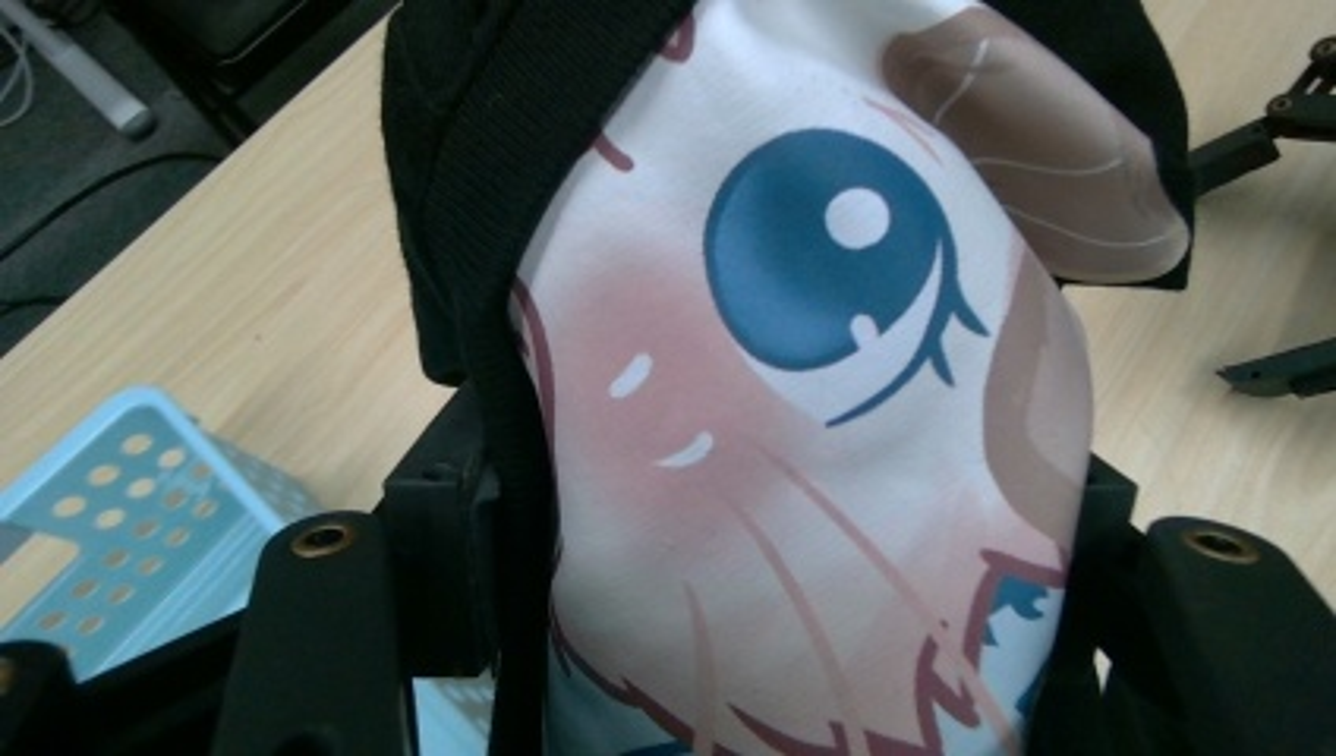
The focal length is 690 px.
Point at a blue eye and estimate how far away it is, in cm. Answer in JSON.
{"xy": [827, 228], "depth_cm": 5.6}
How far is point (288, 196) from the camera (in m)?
0.391
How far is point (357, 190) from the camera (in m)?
0.384
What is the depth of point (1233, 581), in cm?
6.2
